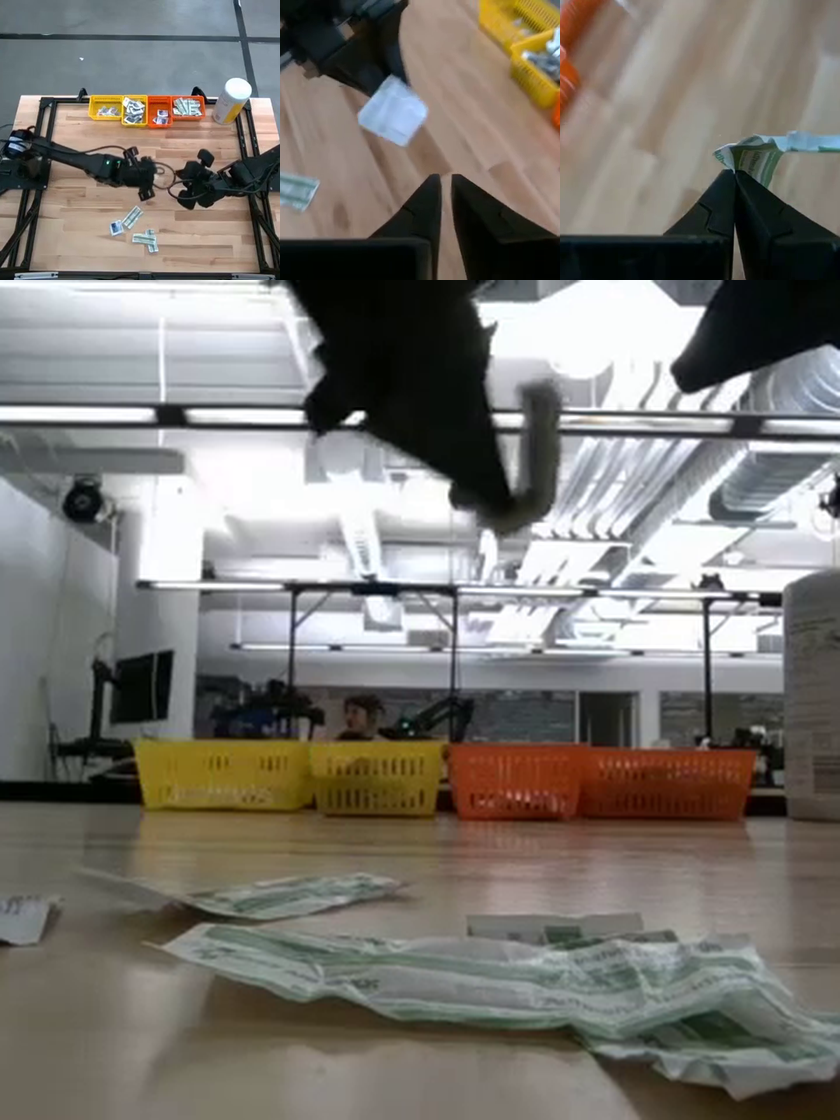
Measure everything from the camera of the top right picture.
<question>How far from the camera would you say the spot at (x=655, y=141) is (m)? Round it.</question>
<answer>0.29</answer>
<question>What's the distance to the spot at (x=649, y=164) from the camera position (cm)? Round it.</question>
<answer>28</answer>
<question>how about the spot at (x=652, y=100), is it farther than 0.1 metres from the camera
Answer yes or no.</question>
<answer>Yes</answer>
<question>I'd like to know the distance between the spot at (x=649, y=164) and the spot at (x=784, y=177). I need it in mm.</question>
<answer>141</answer>
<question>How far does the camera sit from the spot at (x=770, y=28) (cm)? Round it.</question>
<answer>32</answer>
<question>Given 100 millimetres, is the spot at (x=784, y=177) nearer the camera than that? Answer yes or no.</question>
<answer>No</answer>
